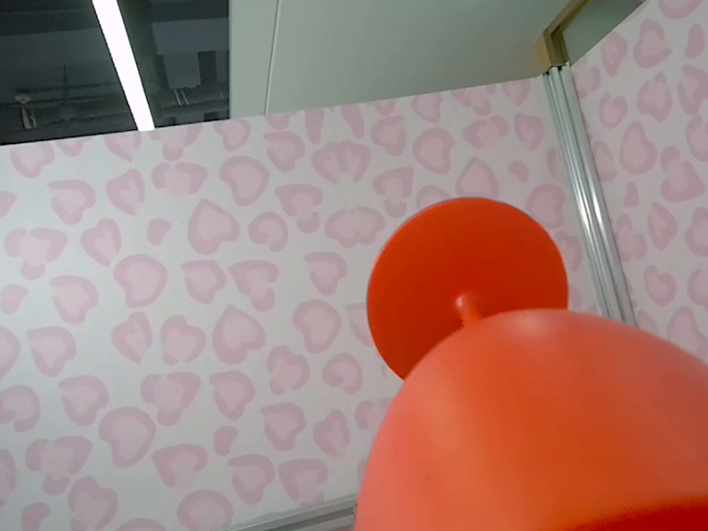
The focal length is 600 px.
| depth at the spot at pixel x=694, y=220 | 80.4 centimetres. |
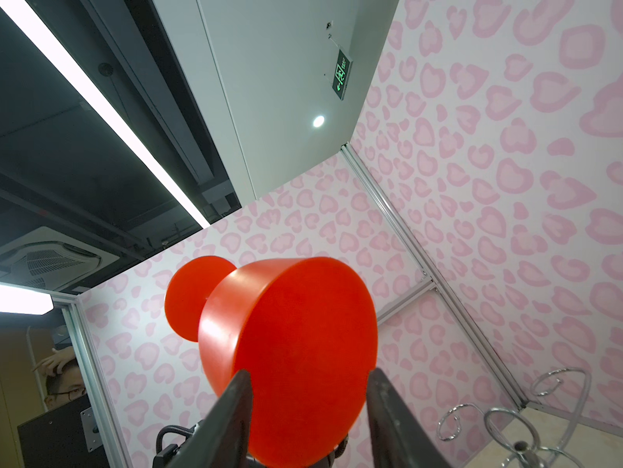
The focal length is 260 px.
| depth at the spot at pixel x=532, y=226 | 54.5 centimetres. |
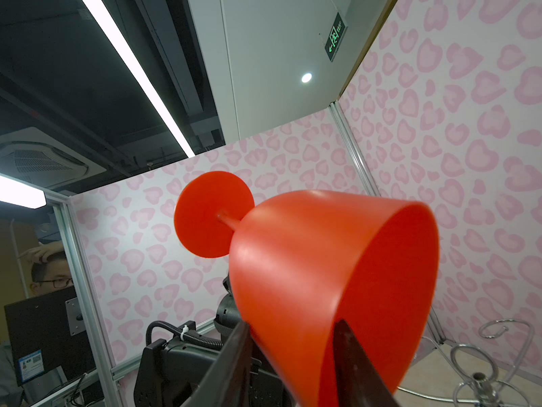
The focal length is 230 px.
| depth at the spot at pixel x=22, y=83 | 193.6 centimetres. |
